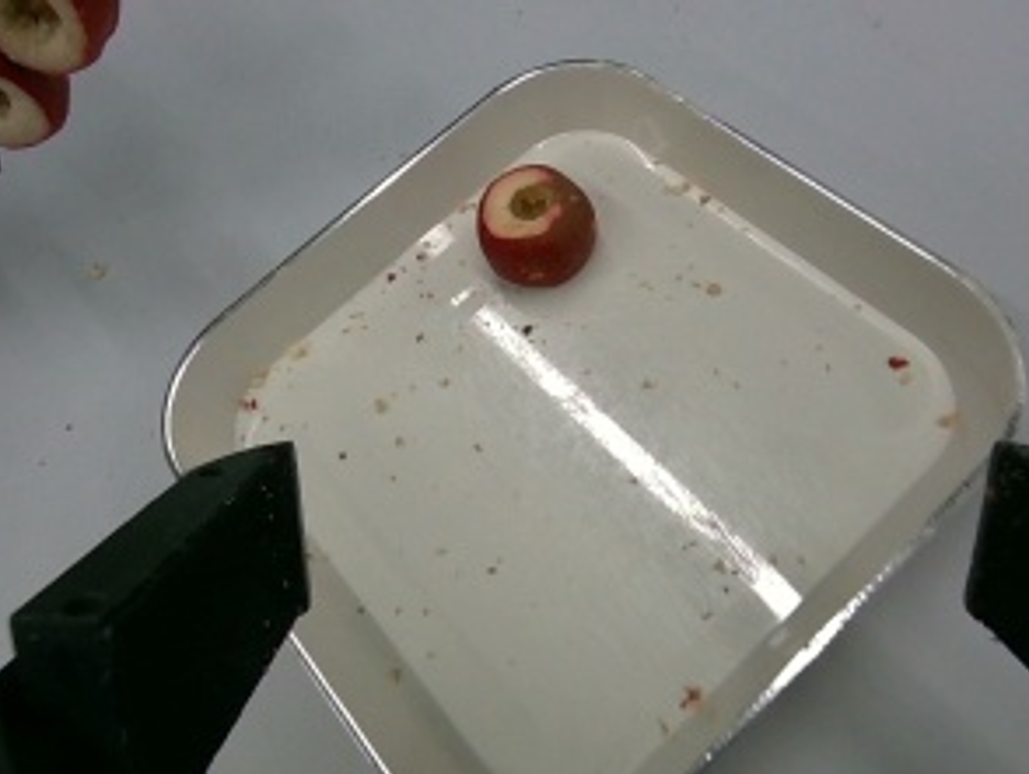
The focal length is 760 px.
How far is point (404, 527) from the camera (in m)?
0.175
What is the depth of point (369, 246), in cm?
20.3
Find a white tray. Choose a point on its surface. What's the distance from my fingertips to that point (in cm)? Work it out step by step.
Where the fingertips would meet: pixel (625, 463), depth ≈ 11.2 cm
White tray: pixel (635, 460), depth ≈ 17.0 cm
Ahead = object depth - fingertip depth = 17.0 - 11.2 = 5.8 cm
Right of the fingertips ≈ 0.7 cm
Down from the fingertips ≈ 0.3 cm
Total distance = √(ahead² + right² + down²) = √(5.8² + 0.7² + 0.3²) = 5.8 cm
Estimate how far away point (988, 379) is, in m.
0.154
